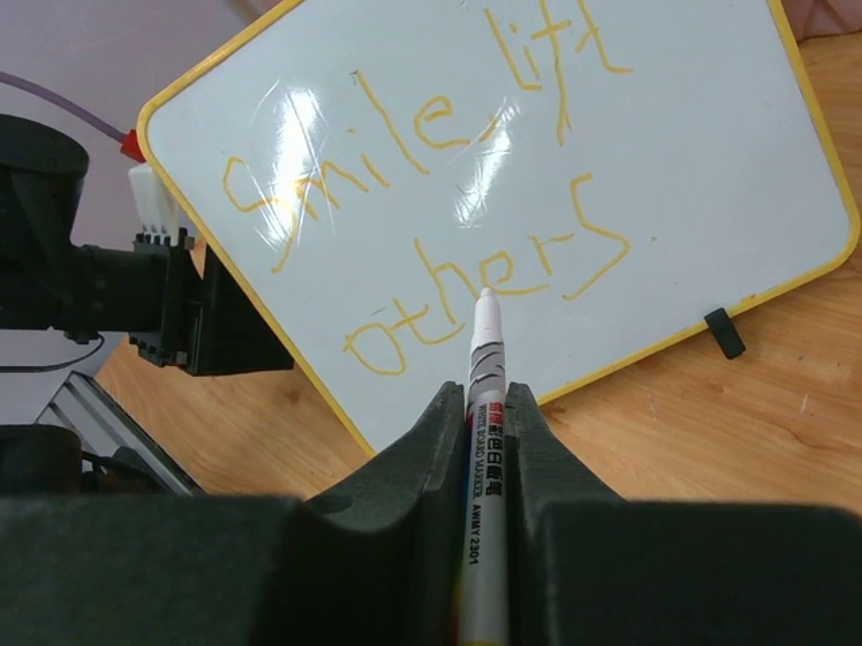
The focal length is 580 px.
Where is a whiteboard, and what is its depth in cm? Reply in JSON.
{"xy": [563, 151], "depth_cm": 32.1}
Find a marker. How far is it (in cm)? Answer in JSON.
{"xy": [484, 530], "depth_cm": 4.3}
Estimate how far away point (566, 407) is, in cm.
40.3
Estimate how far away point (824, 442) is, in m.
0.321
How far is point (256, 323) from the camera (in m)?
0.432
